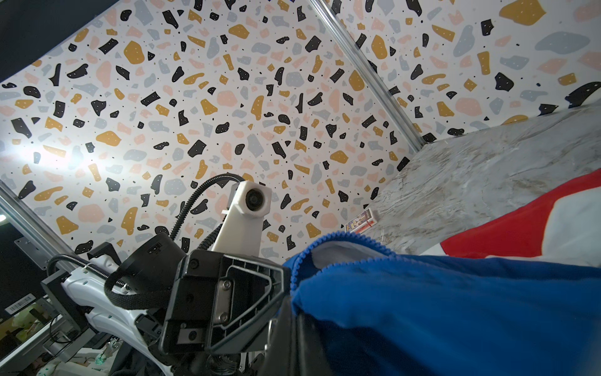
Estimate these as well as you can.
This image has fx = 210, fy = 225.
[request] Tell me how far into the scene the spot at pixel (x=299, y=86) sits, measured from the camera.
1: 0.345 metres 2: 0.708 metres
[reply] 2
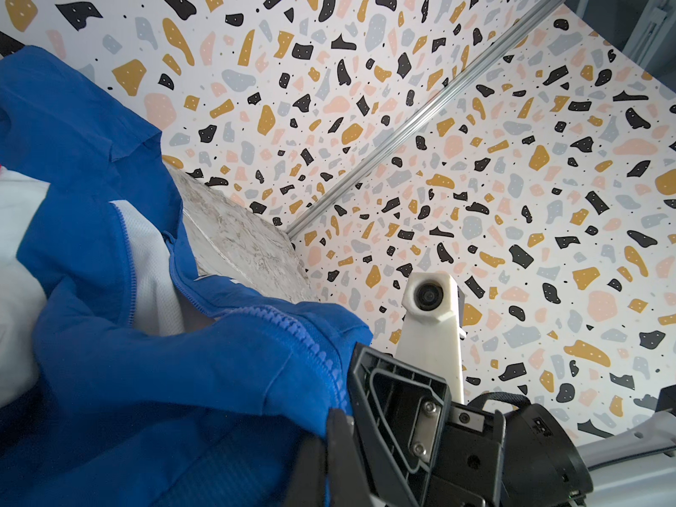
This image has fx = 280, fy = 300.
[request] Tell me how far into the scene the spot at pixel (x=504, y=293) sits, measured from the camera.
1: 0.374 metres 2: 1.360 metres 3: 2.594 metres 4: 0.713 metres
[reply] 4
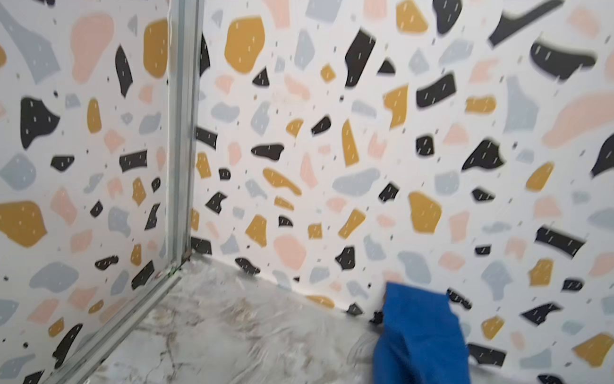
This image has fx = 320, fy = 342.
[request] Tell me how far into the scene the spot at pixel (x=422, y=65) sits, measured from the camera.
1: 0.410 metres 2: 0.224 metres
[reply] 1
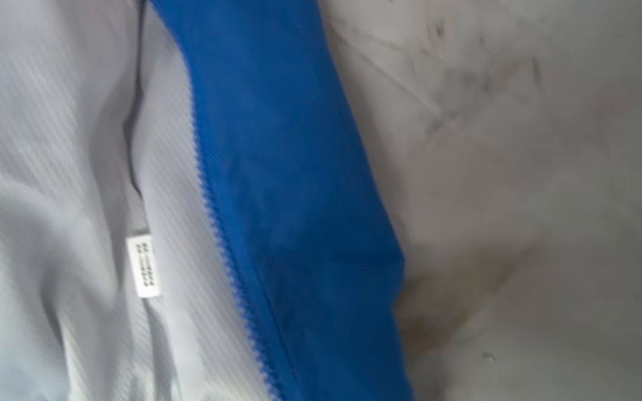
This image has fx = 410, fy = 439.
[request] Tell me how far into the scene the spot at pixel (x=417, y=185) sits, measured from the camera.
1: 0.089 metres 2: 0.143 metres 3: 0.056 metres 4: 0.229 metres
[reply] 2
